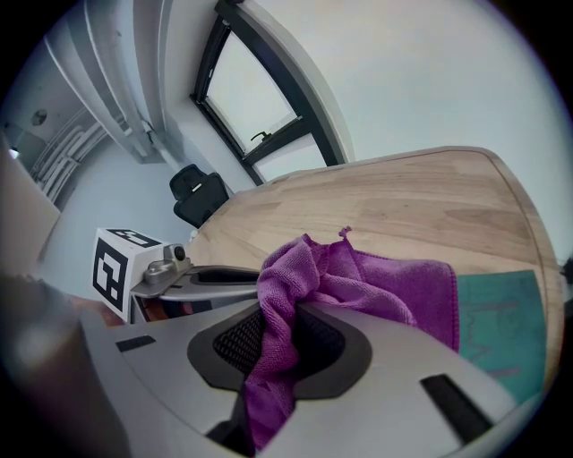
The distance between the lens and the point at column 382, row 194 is 18.9 cm.
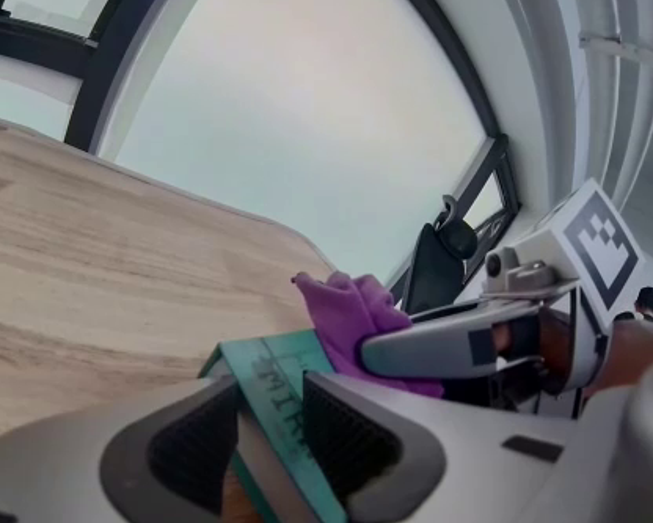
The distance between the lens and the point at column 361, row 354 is 14.4 cm.
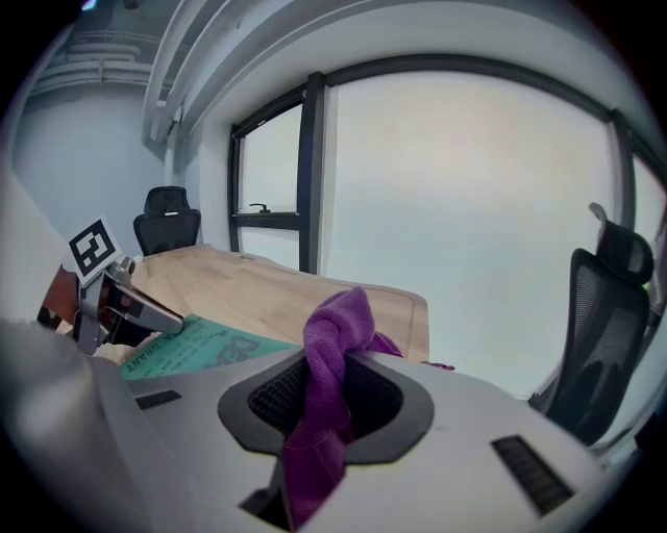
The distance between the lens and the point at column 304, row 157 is 71.2 cm.
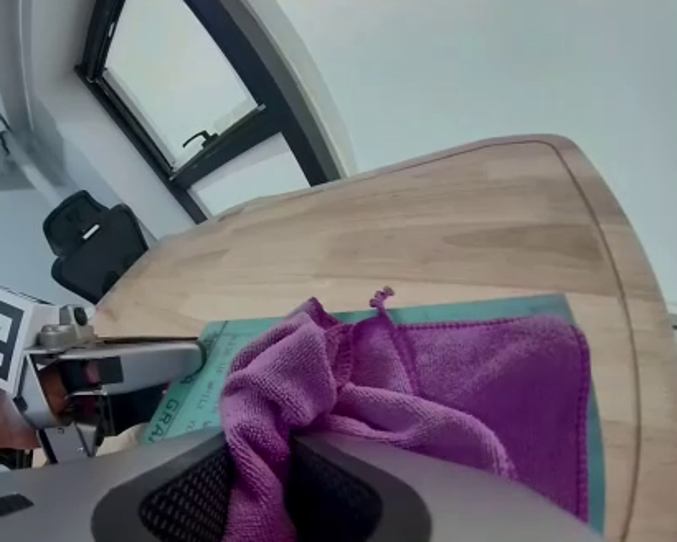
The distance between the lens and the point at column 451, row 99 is 58.8 cm.
